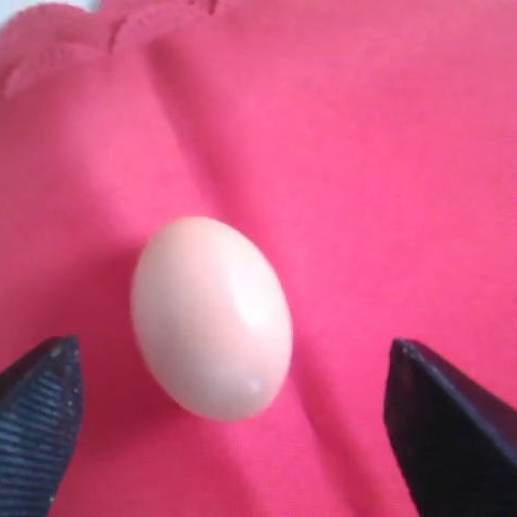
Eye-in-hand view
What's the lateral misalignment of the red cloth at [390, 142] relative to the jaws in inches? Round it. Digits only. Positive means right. +2
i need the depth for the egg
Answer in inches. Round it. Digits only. 5
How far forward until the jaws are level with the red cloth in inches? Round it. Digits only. 3
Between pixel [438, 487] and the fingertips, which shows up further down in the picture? pixel [438, 487]
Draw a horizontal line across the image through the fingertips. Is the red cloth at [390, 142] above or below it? above
